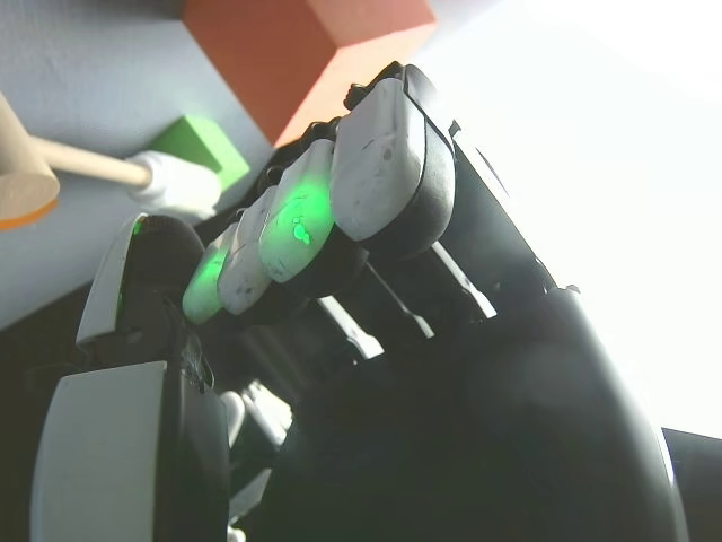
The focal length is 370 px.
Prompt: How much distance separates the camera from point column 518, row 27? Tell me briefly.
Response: Point column 518, row 27 sits about 54.1 centimeters away.

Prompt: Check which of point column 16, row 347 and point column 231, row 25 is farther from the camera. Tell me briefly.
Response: That would be point column 16, row 347.

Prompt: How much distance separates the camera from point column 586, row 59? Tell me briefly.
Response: I'd estimate 52.2 centimeters.

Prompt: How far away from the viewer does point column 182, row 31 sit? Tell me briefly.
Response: Around 25.2 centimeters.

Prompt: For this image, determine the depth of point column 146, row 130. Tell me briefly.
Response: Point column 146, row 130 sits about 33.2 centimeters away.

